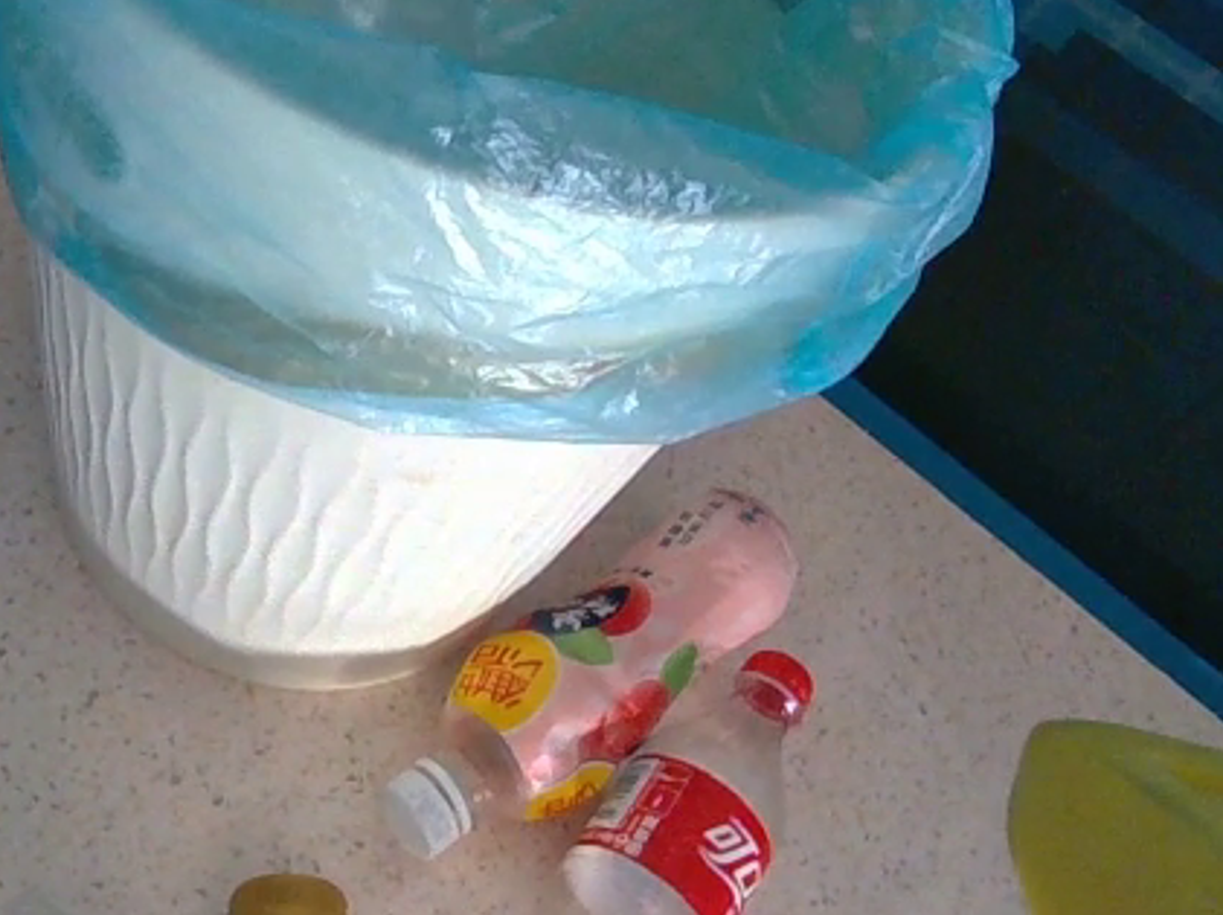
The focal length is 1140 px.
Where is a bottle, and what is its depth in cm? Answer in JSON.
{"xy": [562, 695], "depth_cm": 40.9}
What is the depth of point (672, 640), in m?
0.442
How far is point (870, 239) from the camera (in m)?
0.250
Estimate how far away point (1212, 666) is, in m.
0.614
